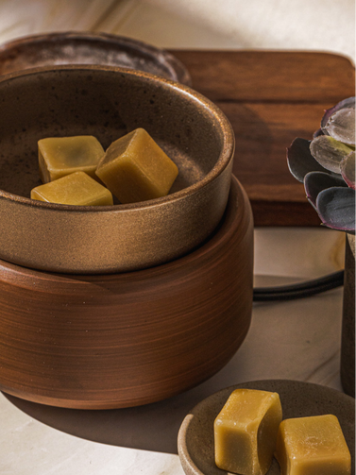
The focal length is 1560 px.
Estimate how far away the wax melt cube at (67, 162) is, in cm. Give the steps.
Edges: (38, 153), (105, 153)
True size ≈ 2.9 cm
Size in pixels = 105 - 38 = 67 px
Distance from the camera = focal length × true size / size in pixels = 1560 × 2.9 / 67 = 67.5 cm
